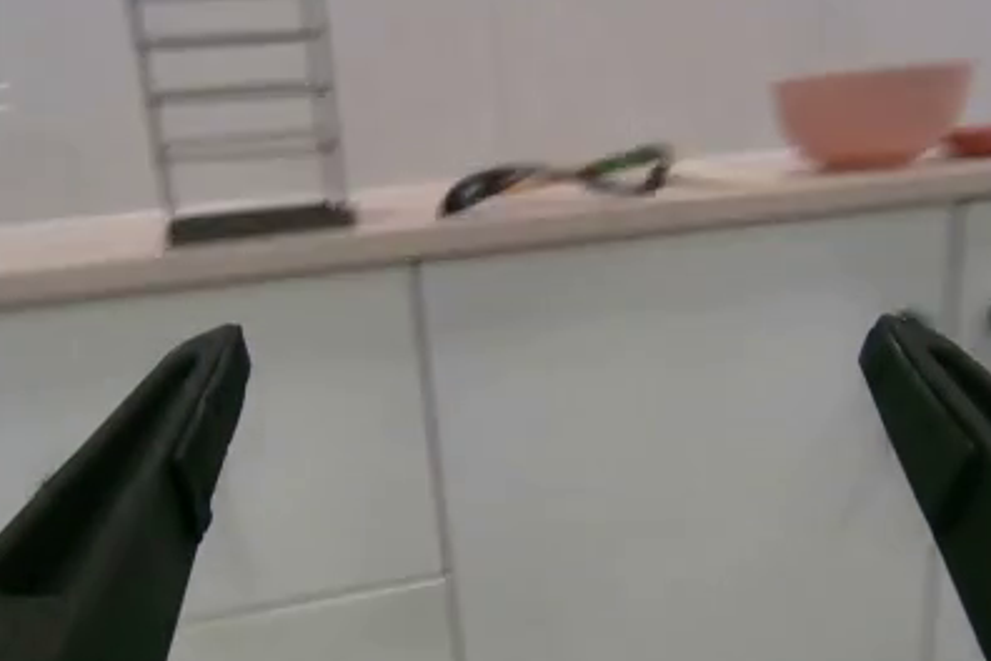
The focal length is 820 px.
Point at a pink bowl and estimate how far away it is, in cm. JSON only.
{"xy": [869, 116], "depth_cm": 61.7}
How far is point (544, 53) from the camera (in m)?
1.076
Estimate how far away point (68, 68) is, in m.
0.955
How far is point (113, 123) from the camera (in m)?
0.982
